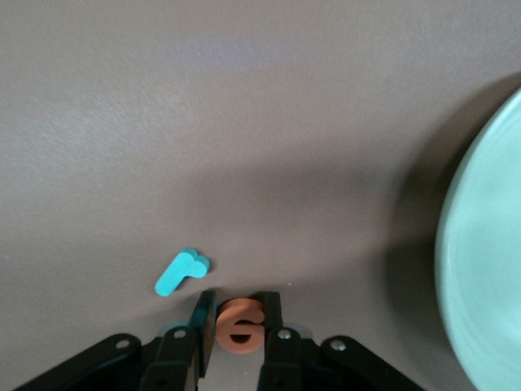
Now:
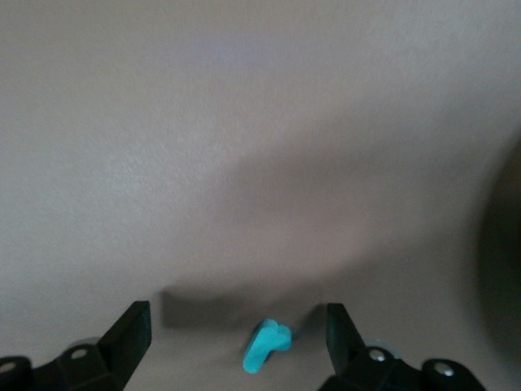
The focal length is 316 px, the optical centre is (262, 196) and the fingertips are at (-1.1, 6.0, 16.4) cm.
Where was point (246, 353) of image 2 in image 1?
[161, 274]
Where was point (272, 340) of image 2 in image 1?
[188, 265]
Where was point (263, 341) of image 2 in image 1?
[179, 266]
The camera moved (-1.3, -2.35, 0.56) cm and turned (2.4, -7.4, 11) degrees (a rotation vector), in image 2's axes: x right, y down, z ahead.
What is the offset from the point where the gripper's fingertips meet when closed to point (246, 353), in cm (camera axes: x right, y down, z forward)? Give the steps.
Match in image 1: (161, 274)
Lens distortion: small
Without the rotation = (161, 274) rotated by (-2.4, 7.4, -11) degrees = (221, 299)
Parallax in y = 299 - 353 = -54 px
Pixels from centre = 299 - 196 = 103 px
Depth = (focal length × move down - pixels from centre × move ahead) / parallax = (316 × (-2.35) - 103 × 0.56) / (-54) = (-742.6 - 57.68) / (-54) = -800.28 / (-54) = 14.8 cm
Right of the camera = (x - centre x) × depth / focal length = (246 - 262) × 14.8 / 316 = -0.7 cm
Down from the camera = (y - centre y) × depth / focal length = (353 - 196) × 14.8 / 316 = 7.4 cm
From the fingertips = (right, down, depth) - fingertips = (-0.7, 7.4, 14.8) - (-1.1, 6.0, 16.4) = (0.4, 1.4, -1.6) cm
Between the fingers? maybe
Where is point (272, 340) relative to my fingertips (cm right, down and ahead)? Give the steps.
Match in image 1: (188, 265)
Lens distortion: small
Without the rotation = (188, 265) rotated by (-2.4, 7.4, -11) degrees = (245, 286)
Parallax in y = 286 - 340 = -54 px
Pixels from centre = 286 - 196 = 90 px
Depth = (focal length × move down - pixels from centre × move ahead) / parallax = (316 × (-2.35) - 90 × 0.56) / (-54) = (-742.6 - 50.4) / (-54) = -793 / (-54) = 14.7 cm
Right of the camera = (x - centre x) × depth / focal length = (272 - 262) × 14.7 / 316 = 0.5 cm
Down from the camera = (y - centre y) × depth / focal length = (340 - 196) × 14.7 / 316 = 6.7 cm
From the fingertips = (right, down, depth) - fingertips = (0.5, 6.7, 14.7) - (-1.1, 6.0, 16.4) = (1.6, 0.7, -1.7) cm
Between the fingers? yes
